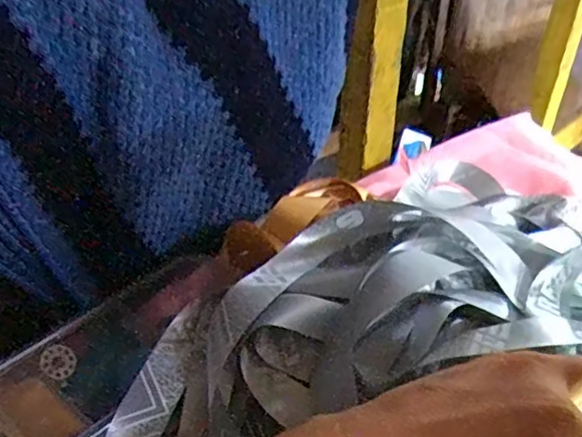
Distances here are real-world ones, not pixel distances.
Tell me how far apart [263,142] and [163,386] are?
0.559 ft

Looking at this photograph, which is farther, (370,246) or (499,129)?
(499,129)

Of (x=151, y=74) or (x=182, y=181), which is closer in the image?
(x=151, y=74)

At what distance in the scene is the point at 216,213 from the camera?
39.4 centimetres

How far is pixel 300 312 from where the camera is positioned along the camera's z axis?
31.4cm

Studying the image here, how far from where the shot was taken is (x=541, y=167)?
1.983ft

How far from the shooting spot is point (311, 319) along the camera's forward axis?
0.314m

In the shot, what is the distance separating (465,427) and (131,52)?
0.801ft

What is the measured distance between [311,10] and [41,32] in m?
0.168

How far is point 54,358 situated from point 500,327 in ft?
0.850

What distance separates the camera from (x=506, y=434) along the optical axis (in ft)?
0.721

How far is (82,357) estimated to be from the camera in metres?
0.359

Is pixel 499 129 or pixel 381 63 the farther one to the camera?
pixel 499 129

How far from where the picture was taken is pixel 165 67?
13.27 inches

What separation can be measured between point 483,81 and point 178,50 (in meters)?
1.827

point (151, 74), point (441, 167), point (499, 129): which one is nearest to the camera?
point (151, 74)

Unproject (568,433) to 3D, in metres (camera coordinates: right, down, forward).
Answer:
(0.107, 0.083, 0.219)

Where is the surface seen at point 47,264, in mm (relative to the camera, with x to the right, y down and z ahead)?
(-147, 29, 358)

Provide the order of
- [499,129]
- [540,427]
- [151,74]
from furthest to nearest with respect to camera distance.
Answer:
[499,129]
[151,74]
[540,427]

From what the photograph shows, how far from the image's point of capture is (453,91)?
2095 millimetres

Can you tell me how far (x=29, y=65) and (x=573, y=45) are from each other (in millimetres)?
762

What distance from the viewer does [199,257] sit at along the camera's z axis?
1.319 ft

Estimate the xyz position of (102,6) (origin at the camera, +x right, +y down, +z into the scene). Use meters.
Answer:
(-0.093, -0.101, 0.312)
